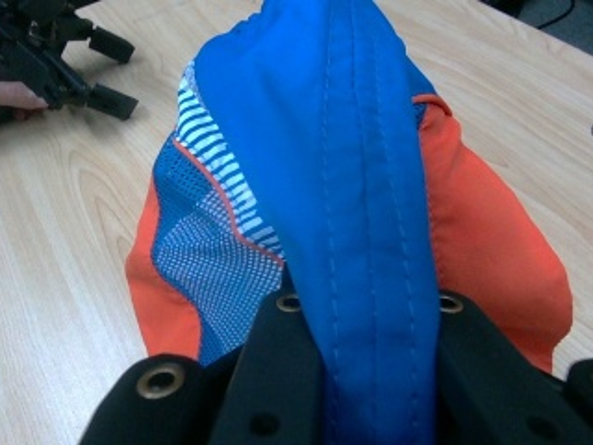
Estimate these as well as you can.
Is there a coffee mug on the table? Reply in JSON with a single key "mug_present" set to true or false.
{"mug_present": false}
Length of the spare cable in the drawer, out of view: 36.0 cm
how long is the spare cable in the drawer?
The spare cable in the drawer is 36.0 cm long.
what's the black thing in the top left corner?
It looks like part of another robotic gripper, with two dark finger-like pieces.
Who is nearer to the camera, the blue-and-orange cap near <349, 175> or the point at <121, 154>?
The blue-and-orange cap near <349, 175>
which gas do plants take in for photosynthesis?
Plants take in carbon dioxide for photosynthesis.
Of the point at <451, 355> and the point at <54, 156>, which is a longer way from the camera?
The point at <54, 156>
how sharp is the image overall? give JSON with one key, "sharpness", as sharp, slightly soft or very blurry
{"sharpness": "slightly soft"}
